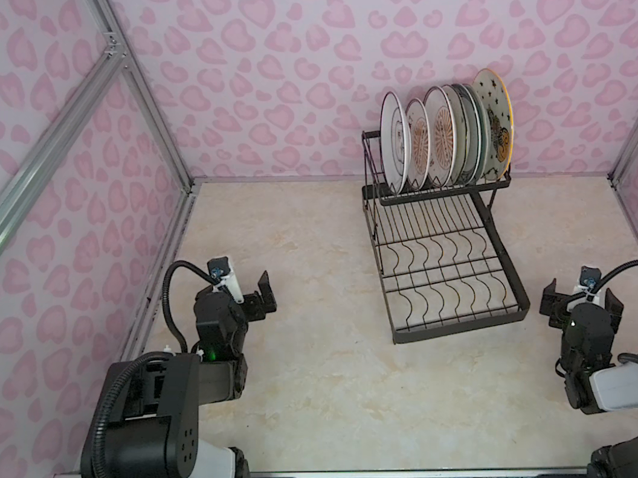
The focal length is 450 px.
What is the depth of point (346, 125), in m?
1.137
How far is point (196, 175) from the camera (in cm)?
126.8
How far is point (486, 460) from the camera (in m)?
0.795
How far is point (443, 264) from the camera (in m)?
1.037
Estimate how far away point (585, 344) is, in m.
0.714
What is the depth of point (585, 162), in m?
1.246
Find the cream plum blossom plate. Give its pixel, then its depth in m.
(458, 169), 0.837 m
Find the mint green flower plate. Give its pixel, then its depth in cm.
(475, 166), 84.1 cm
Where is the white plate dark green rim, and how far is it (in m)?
(473, 165), 0.840 m
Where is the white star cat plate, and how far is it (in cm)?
(501, 140), 86.8 cm
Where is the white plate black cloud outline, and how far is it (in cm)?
(391, 148), 94.7 cm
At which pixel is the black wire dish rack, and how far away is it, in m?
(447, 265), 1.030 m
